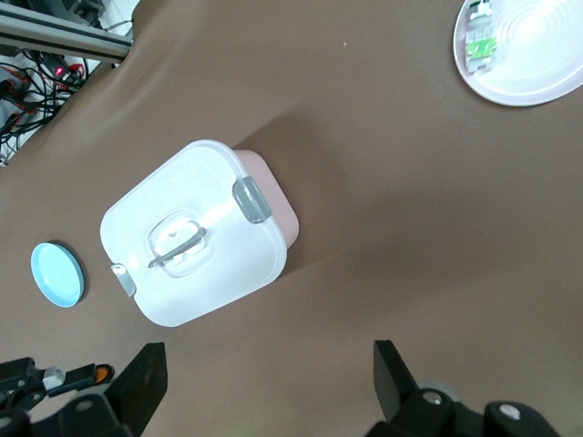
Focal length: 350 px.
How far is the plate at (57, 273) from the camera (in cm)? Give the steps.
Physical size: about 18.5 cm
Opposite edges: (42, 243), (73, 305)
Apparent size = sqrt((73 - 42)^2 + (305 - 243)^2) = 69 px
Depth = focal length * physical size / apparent size = 350 * 18.5 / 69 = 93.8 cm
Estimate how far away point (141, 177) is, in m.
0.756
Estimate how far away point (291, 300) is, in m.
0.698
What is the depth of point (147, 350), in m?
0.139
